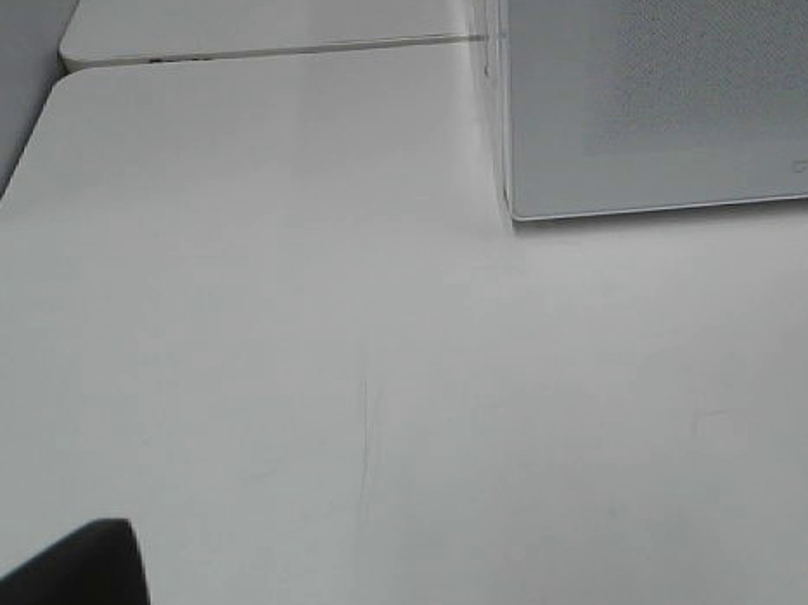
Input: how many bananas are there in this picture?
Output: none
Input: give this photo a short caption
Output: boxy grey object on a white tabletop
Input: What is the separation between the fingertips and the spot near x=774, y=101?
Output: 44.6 centimetres.
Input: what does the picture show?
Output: a mostly bare white surface with a few faint scratches, part of a grey boxy object with a dotted panel at the top right, and something black poking in at the bottom left.
